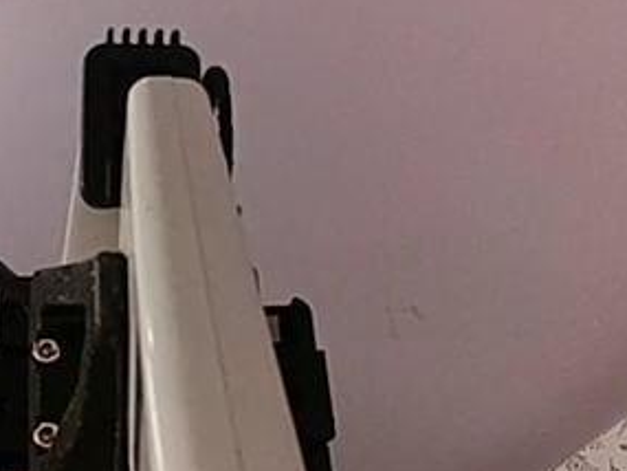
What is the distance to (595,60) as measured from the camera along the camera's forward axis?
0.691 m

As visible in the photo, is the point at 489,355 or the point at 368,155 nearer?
the point at 368,155

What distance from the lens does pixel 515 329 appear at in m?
0.720

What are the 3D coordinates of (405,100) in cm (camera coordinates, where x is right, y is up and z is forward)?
(8.4, 12.2, 66.9)

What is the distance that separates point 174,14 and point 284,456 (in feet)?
1.974

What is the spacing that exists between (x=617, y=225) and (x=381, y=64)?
291 mm

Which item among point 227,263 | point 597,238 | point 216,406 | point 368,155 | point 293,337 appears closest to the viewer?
point 216,406

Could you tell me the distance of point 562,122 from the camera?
2.281 feet

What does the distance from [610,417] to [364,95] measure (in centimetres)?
43.1

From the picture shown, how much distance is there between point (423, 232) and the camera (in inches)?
27.17

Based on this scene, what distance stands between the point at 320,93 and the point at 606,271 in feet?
1.118

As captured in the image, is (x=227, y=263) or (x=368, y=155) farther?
(x=368, y=155)

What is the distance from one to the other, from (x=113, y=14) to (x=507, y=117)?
0.370 meters

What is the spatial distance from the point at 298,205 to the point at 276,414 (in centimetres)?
59.0

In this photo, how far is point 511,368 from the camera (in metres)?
0.725

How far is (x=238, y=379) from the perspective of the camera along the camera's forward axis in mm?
83

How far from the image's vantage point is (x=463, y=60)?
671 millimetres

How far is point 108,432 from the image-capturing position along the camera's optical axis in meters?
0.139

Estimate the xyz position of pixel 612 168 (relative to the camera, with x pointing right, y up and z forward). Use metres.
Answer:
(0.300, 0.066, 0.711)

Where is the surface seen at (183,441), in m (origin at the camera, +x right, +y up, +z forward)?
(-0.013, -0.021, 0.075)

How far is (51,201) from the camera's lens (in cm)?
63.4

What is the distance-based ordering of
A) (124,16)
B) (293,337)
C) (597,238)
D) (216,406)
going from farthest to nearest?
(597,238)
(124,16)
(293,337)
(216,406)

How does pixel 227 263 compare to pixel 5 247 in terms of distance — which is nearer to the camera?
pixel 227 263
